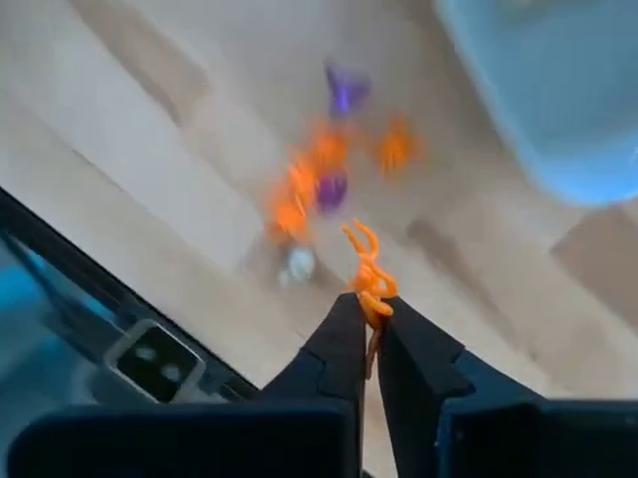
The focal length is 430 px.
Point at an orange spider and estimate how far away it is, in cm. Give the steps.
Position in the image: (399, 148)
Opposite edges: (376, 156), (411, 133)
Apparent span = sqrt((411 - 376)^2 + (156 - 133)^2) = 42 px
Physical span ≈ 2.0 cm
Distance = focal length * physical span / apparent span = 430 * 2.0 / 42 = 20.5 cm
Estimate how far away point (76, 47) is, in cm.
22.2
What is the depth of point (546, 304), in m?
0.237
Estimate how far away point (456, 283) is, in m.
0.240
